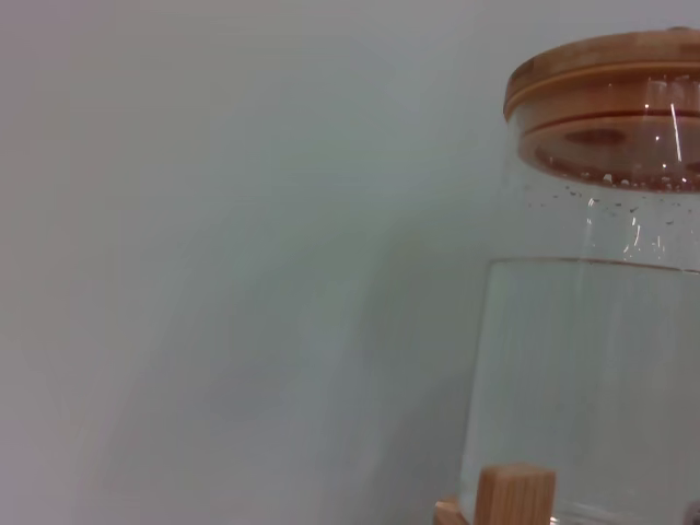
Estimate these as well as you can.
- Can you tell how far the spot at pixel (221, 47) is from the camera?
- 42.7 cm
- depth of the spot at pixel (296, 85)
- 43.4 cm
- Is the camera closer to the spot at pixel (618, 117) than to the spot at pixel (323, 183)? (yes/no)
- yes
- Depth reading at the spot at pixel (508, 275)?
- 30.9 cm
- What distance separates the spot at pixel (36, 491) from the camera?
- 40.1 cm
- How distant is the spot at pixel (323, 183) from the spot at pixel (598, 348)?
- 21.2 cm
- From where this photo was taken, how far away is the spot at pixel (598, 348)?
- 28.4 cm
